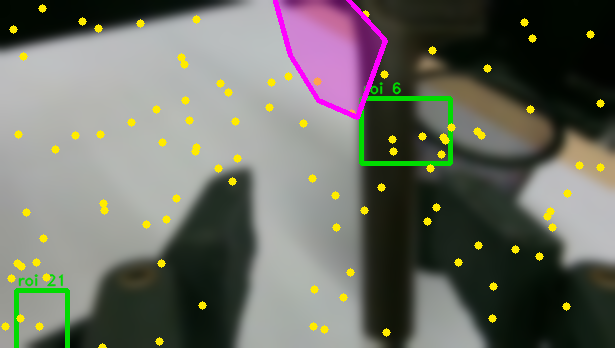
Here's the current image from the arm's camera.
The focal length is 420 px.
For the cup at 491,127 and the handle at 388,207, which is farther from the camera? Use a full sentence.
Of the cup at 491,127 and the handle at 388,207, the one with the larger depth is the cup.

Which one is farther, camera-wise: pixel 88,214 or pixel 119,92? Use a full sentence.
Measured from the camera, the farther of pixel 88,214 and pixel 119,92 is pixel 119,92.

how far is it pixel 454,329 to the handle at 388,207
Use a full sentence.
Between pixel 454,329 and the handle at 388,207, the distance is 14.2 cm.

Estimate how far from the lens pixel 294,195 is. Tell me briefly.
The depth of pixel 294,195 is 30.5 cm.

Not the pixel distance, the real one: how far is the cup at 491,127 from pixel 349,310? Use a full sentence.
The actual distance between the cup at 491,127 and pixel 349,310 is close to 14.2 cm.

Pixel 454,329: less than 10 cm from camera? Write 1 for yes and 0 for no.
0

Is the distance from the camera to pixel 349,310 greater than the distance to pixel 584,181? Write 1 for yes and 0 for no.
0

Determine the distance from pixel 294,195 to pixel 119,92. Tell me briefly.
Going straight from pixel 294,195 to pixel 119,92 covers 19.2 cm.

